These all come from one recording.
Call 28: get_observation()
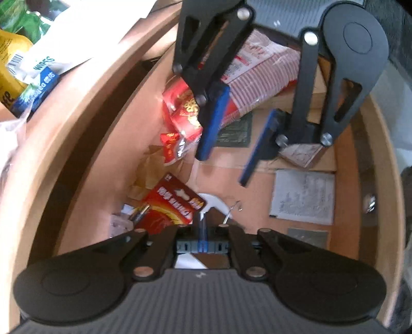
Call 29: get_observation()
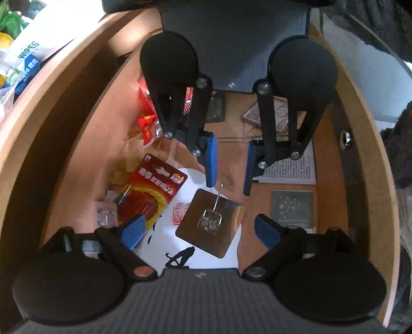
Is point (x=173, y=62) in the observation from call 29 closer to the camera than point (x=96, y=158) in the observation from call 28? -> yes
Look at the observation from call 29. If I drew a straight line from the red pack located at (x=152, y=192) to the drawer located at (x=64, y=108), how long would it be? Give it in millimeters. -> 343
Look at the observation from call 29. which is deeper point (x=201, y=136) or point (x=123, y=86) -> point (x=123, y=86)
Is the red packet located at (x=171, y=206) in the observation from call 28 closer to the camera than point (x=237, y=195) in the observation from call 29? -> no
